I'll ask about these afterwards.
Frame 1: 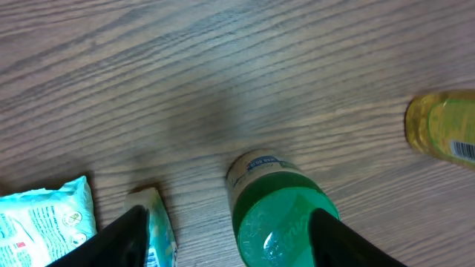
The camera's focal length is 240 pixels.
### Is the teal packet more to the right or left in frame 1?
left

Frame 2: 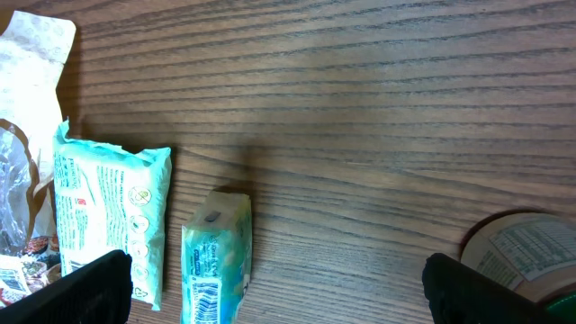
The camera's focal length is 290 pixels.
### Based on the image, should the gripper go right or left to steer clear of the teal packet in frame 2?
right

